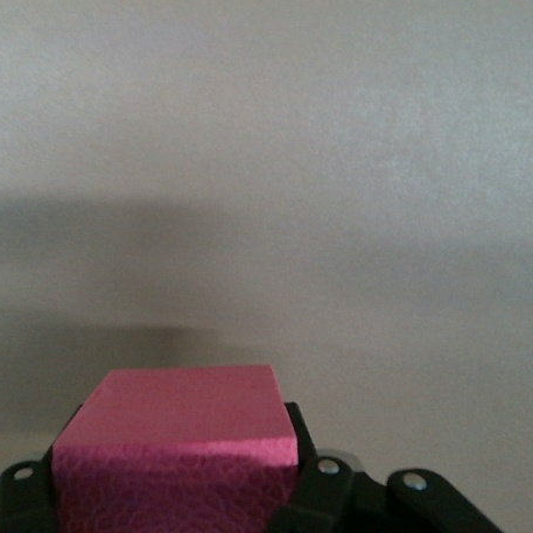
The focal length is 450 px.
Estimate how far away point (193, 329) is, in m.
0.233
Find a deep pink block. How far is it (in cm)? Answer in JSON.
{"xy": [175, 450], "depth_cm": 10.8}
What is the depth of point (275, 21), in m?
0.208
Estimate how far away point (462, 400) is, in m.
0.229
